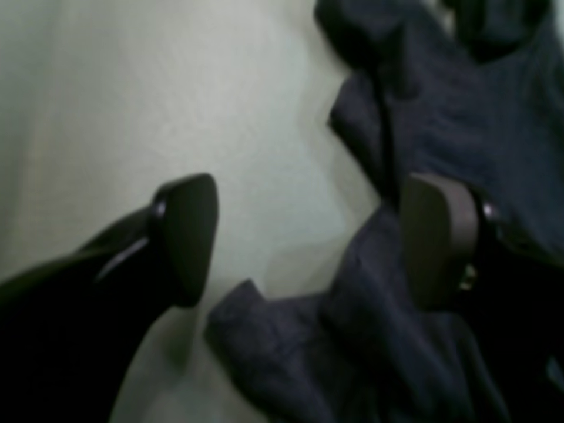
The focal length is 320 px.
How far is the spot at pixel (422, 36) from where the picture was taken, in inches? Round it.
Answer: Around 9 in.
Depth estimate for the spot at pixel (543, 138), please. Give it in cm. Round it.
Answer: Around 26 cm.
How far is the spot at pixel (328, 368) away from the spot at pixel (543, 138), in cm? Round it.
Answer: Around 27 cm.
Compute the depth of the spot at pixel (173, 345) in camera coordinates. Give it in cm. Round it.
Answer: Around 15 cm.
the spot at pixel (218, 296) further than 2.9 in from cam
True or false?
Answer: True.
